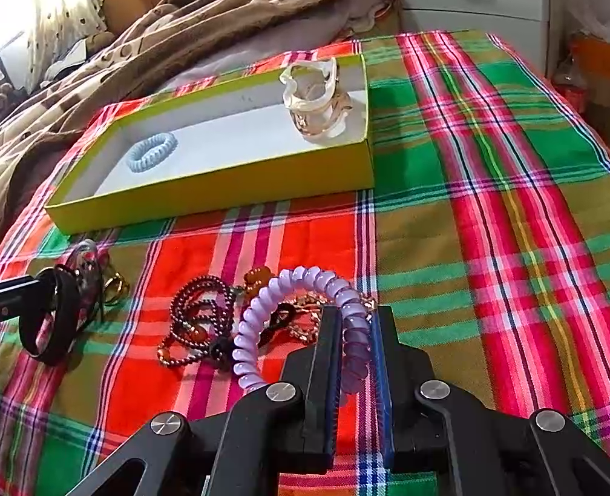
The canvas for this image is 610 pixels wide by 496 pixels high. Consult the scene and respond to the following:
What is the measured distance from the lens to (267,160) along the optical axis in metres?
0.206

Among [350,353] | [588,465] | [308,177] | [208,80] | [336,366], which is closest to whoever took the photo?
[588,465]

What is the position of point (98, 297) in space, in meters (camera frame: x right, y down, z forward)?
(-0.131, 0.033, 0.209)

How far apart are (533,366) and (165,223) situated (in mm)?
235

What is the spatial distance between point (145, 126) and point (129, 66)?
1.164 ft

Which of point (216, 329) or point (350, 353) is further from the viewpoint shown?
point (216, 329)

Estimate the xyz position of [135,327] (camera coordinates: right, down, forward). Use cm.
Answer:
(-9.7, 4.6, 19.4)

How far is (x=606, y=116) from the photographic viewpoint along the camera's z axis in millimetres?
772

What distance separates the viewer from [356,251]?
0.187 m

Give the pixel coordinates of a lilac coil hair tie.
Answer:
(288, 301)

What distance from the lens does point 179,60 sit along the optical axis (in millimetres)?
602

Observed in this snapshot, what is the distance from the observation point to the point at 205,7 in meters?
1.027

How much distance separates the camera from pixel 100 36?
192.4 centimetres

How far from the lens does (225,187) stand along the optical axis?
0.736 ft

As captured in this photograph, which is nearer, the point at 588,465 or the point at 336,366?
the point at 588,465

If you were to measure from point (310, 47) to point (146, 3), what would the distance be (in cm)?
153.9

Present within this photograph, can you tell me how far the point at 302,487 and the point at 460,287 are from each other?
0.109 meters

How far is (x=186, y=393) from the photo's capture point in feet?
0.521
